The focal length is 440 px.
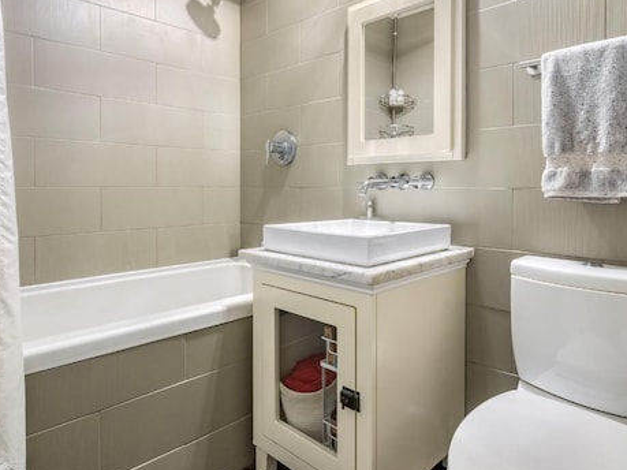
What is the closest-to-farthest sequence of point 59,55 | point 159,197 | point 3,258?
point 3,258 → point 59,55 → point 159,197

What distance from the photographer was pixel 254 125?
2.51 m

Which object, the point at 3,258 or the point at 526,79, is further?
the point at 526,79

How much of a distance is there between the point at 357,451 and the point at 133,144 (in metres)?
1.73

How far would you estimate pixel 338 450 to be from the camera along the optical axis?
1389 millimetres

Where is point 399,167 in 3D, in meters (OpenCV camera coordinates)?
(0.36, -0.28, 1.82)

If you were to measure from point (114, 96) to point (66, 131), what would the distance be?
0.28 metres

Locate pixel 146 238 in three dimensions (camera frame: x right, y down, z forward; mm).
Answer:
(-853, 15, 2280)

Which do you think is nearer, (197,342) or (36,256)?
(197,342)

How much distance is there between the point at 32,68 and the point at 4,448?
1.48 m

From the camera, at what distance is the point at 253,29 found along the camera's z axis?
2.48 metres

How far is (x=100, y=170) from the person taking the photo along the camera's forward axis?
6.87 feet

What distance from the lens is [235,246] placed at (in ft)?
8.76

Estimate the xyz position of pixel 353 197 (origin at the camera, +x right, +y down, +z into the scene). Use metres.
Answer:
(0.18, -0.17, 2.01)

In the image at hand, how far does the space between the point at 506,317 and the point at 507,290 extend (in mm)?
95

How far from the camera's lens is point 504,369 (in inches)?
60.8

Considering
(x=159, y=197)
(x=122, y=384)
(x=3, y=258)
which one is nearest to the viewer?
(x=3, y=258)

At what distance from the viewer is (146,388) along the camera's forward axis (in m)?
1.49

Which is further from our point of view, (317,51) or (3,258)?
(317,51)

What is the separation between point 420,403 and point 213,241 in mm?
1533

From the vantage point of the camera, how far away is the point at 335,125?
2058 mm

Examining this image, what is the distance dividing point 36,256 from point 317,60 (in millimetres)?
1551

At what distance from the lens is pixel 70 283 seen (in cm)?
204
